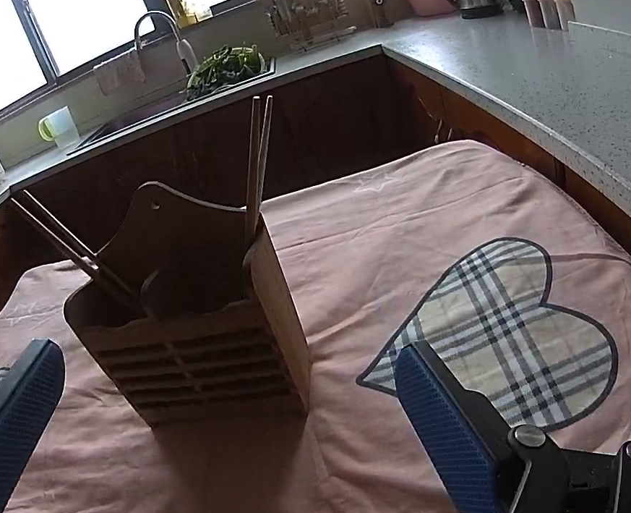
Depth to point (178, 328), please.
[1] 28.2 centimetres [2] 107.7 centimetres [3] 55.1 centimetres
[1]
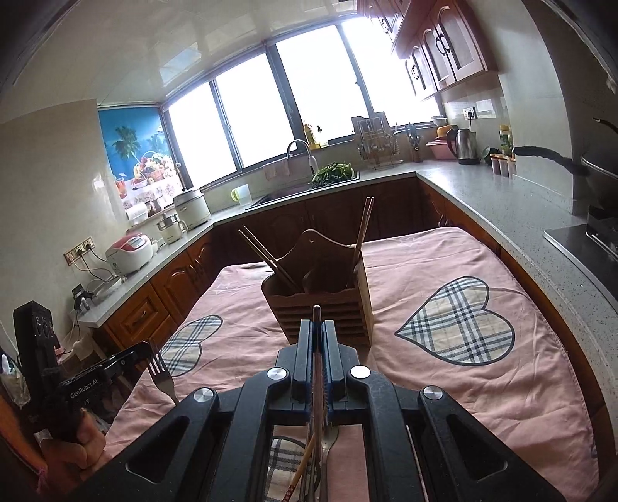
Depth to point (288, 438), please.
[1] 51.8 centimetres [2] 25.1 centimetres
[2]
